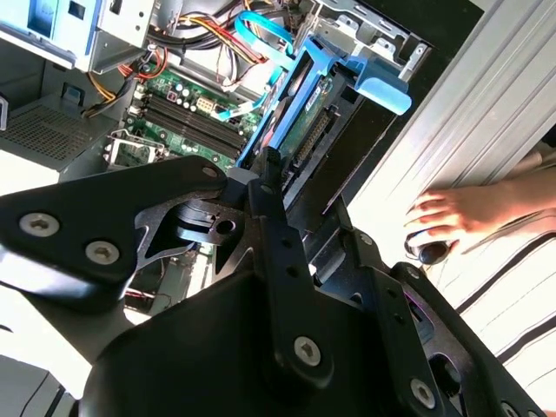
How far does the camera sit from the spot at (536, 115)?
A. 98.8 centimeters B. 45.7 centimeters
B
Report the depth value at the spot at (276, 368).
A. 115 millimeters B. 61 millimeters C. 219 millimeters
B
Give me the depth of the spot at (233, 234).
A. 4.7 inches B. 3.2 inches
A
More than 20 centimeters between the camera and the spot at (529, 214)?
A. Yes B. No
A
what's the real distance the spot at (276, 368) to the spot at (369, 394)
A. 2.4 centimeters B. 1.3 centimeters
A
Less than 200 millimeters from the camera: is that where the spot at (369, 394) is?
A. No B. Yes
B
